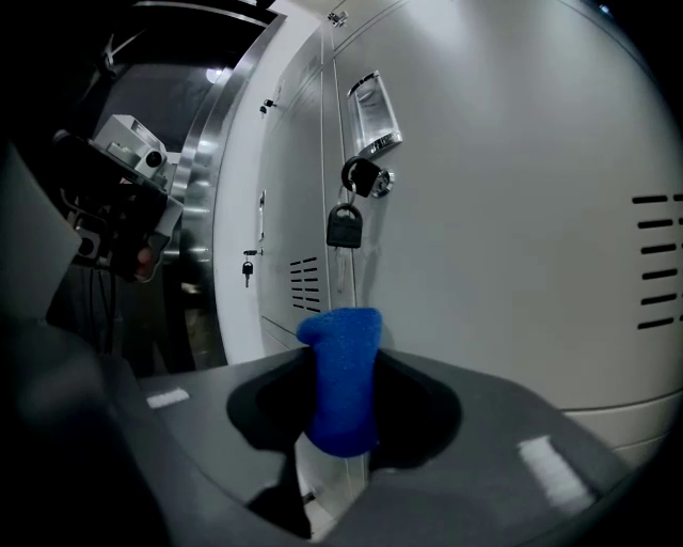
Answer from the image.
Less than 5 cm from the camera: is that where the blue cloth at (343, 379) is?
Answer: Nope.
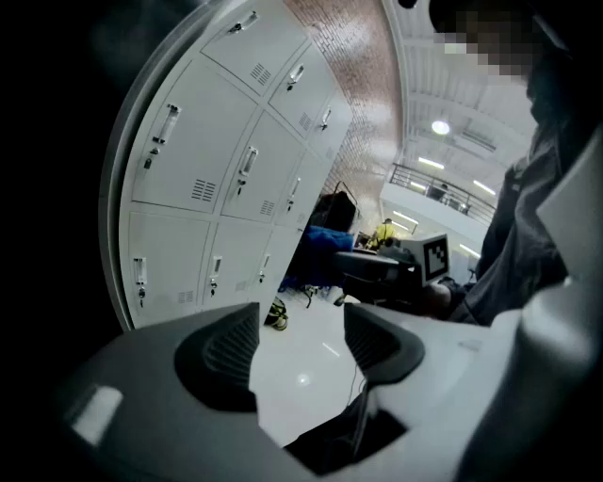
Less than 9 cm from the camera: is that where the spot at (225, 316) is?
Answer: Yep.
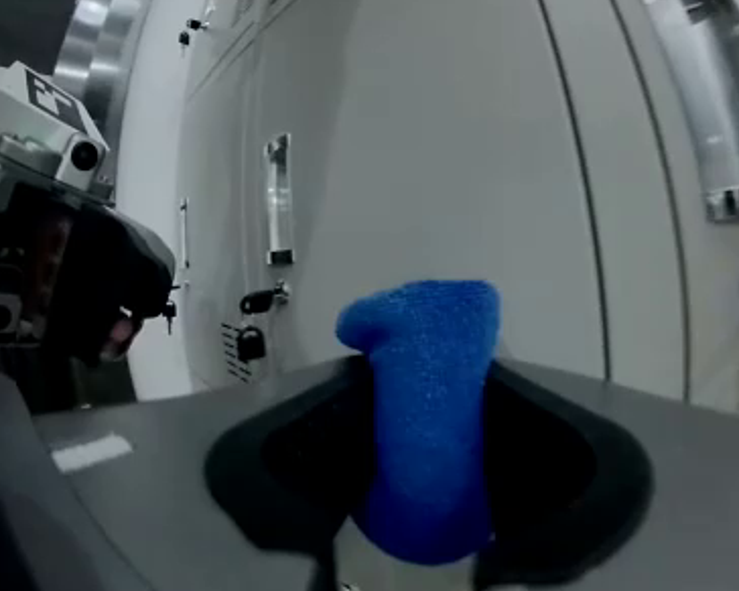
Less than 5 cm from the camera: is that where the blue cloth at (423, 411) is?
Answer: Nope.
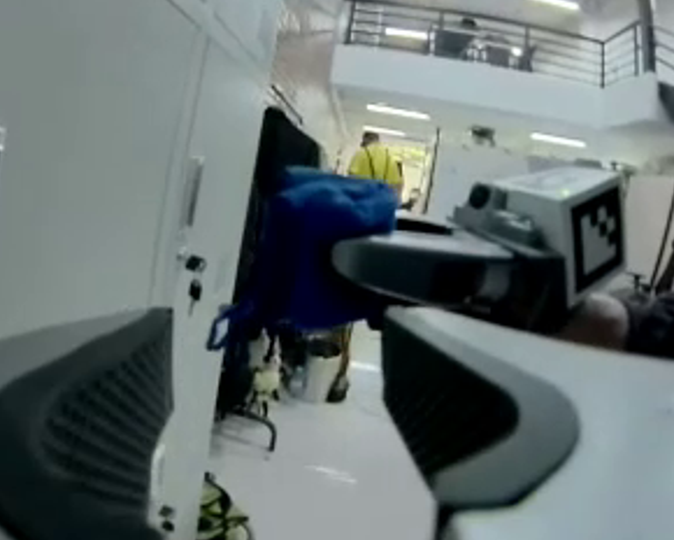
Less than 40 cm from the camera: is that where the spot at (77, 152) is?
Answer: Yep.
